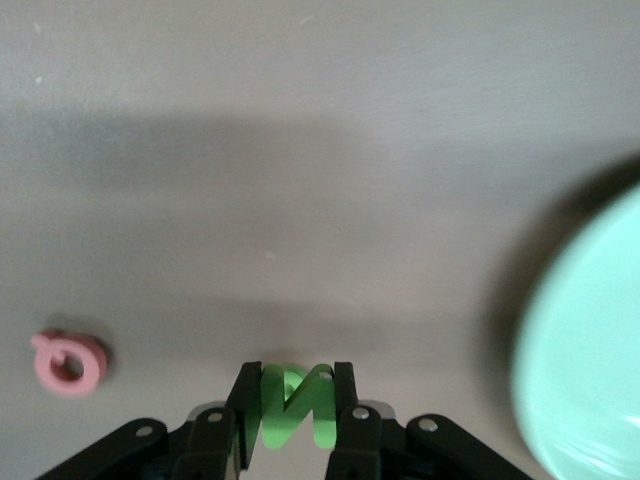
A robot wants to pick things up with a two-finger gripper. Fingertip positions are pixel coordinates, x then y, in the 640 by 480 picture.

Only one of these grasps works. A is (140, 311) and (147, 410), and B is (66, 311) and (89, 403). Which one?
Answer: B

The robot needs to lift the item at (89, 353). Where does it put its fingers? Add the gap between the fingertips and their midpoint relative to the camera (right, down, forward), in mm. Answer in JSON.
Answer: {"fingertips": [[19, 354], [126, 366]], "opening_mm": 55, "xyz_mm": [-131, 63, 201]}

